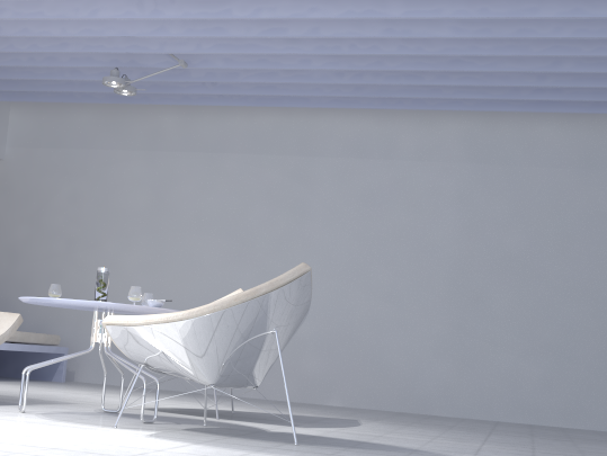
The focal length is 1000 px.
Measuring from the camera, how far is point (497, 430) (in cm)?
659

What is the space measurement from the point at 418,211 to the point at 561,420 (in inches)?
81.4

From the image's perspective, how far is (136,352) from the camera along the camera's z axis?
165 inches

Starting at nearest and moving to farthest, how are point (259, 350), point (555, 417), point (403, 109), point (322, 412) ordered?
1. point (259, 350)
2. point (322, 412)
3. point (555, 417)
4. point (403, 109)

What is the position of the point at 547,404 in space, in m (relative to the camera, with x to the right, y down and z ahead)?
(1.96, 1.42, 8.01)

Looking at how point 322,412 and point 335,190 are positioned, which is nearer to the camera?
point 322,412

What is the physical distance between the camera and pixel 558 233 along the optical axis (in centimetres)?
820

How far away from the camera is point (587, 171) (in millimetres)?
8224

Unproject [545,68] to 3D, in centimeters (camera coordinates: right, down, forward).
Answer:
(165, -109, 691)

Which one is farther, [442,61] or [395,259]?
[395,259]

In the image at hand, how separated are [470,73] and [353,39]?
1.03 m

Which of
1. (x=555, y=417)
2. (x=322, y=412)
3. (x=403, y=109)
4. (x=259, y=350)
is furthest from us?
(x=403, y=109)

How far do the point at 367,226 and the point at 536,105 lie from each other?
5.61ft

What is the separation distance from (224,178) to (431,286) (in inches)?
81.6

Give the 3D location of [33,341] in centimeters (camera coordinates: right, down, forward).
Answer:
(-218, 92, 798)

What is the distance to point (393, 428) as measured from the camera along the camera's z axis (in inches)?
230

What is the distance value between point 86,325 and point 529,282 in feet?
12.9

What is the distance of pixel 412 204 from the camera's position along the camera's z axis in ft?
27.9

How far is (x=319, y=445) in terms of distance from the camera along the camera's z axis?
164 inches

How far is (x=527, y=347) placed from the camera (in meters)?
8.12

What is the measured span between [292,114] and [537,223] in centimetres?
232

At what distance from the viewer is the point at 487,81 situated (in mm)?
7344

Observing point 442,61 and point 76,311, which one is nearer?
point 442,61
